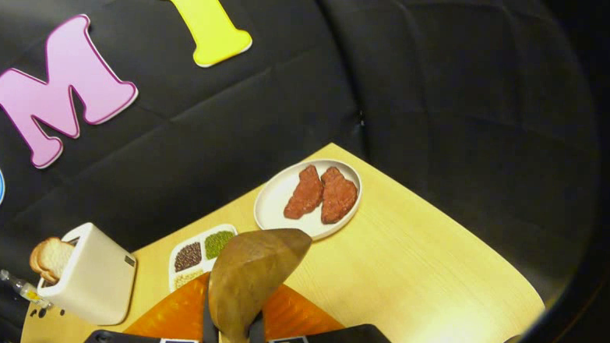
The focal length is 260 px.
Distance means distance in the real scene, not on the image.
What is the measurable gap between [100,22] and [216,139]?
46.6cm

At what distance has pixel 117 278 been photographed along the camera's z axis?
34.9 centimetres

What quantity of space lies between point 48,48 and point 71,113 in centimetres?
21.2

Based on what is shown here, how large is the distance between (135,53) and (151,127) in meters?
0.213

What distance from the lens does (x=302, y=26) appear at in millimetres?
606

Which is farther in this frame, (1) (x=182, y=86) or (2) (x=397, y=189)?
(1) (x=182, y=86)

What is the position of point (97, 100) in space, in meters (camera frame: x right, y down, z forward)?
(-0.458, -0.187, 0.400)

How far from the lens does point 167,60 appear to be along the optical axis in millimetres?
461

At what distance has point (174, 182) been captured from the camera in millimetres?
573

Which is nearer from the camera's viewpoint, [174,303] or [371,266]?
[174,303]

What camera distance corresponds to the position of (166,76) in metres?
0.473

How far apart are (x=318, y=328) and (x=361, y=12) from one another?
76.6 centimetres

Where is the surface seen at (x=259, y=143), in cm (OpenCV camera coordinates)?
(-12.3, -8.5, 66.4)

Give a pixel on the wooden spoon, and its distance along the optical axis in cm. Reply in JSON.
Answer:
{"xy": [253, 273], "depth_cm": 8.5}

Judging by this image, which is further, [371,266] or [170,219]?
[170,219]

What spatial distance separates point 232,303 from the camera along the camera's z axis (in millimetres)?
81

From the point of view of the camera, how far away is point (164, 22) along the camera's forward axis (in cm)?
42.2

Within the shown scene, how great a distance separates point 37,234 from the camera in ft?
1.244
